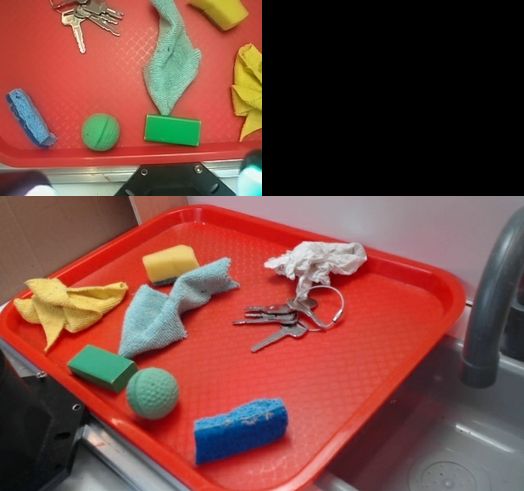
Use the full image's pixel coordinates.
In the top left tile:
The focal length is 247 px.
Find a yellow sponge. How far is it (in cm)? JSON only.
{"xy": [219, 4], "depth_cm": 26.4}
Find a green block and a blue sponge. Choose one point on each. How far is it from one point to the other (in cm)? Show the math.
Green block: at (172, 130), depth ≈ 26.5 cm
Blue sponge: at (30, 117), depth ≈ 25.8 cm
Gap in the image plane ≈ 15.2 cm
Depth gap = 26.5 - 25.8 = 0.7 cm
Distance = √(gap in the image plane² + depth gap²) = √(15.2² + 0.7²) = 15.2 cm
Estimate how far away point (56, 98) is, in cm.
28.0
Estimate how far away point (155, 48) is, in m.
0.267
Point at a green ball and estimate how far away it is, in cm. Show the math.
Location: (101, 132)
Edge pixels: (81, 132), (119, 132)
Size in the image = 119 - 81 = 38 px
True size ≈ 3.9 cm
Distance from the camera = focal length · true size / size in the image = 247 · 3.9 / 38 = 25.3 cm
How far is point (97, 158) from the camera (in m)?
0.262
